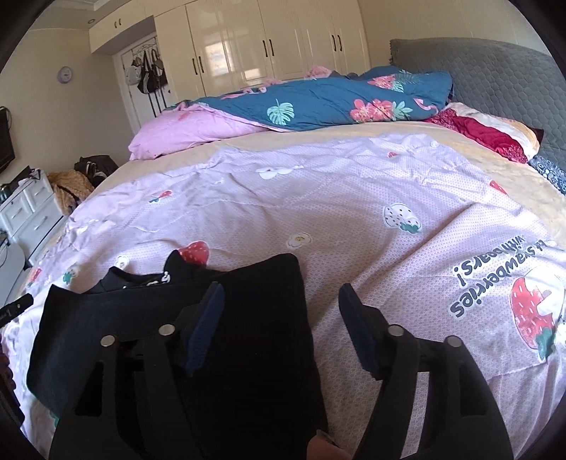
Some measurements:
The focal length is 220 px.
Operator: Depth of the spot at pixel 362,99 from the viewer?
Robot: 70.0 centimetres.
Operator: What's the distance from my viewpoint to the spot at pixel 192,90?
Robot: 194.4 centimetres.
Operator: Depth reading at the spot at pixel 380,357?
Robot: 6.2 centimetres.
